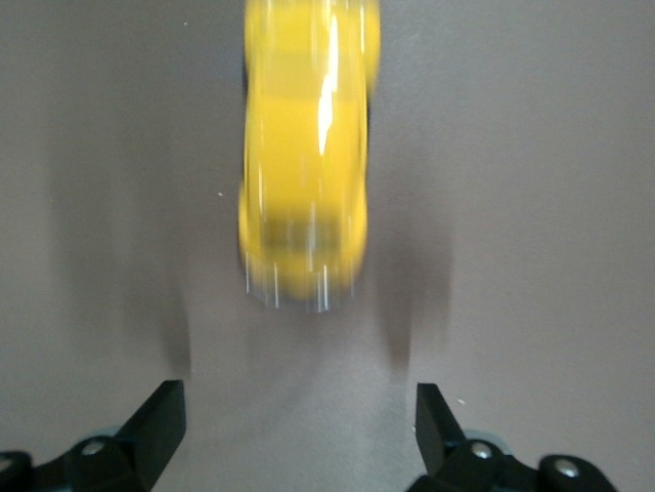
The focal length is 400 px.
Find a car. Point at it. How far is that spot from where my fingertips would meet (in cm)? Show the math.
Where the fingertips would meet: at (304, 392), depth ≈ 16.4 cm
Car: at (310, 50), depth ≈ 12.0 cm
Ahead = object depth − fingertip depth = 12.0 − 16.4 = -4.4 cm
Right of the fingertips ≈ 0.5 cm
Down from the fingertips ≈ -11.9 cm
Total distance = √(ahead² + right² + down²) = √((-4.4)² + 0.5² + (-11.9)²) = 12.7 cm
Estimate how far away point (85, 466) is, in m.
0.10
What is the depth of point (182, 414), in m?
0.15
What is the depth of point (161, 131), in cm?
14.9
